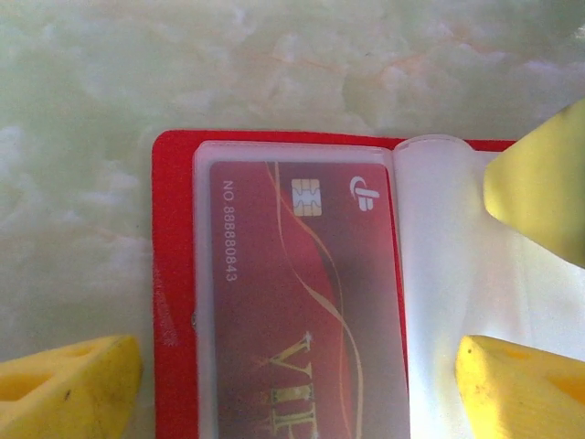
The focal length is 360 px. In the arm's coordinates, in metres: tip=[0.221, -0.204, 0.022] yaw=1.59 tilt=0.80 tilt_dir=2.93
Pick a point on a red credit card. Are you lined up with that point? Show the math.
Red credit card: pixel (292, 302)
Where the gripper would land, going straight down: (296, 331)
Error right in the image ≈ -0.001 m
Error up in the image ≈ 0.008 m
Image right, in the arm's axes = (cos(yaw), sin(yaw)) = (cos(1.59), sin(1.59)) = (-0.019, 1.000)
Image up, in the arm's axes = (-sin(yaw), cos(yaw)) = (-1.000, -0.019)
Move = error right × image right + error up × image up = -0.001 × (-0.019, 1.000) + 0.008 × (-1.000, -0.019) = (-0.008, -0.001) m
Target = tip + move = (0.221, -0.204) + (-0.008, -0.001) = (0.213, -0.205) m
Length of the move = √((-0.008)² + (-0.001)²) = 0.008 m
Lined up (within 0.02 m)? 0.008 < 0.02, so yes
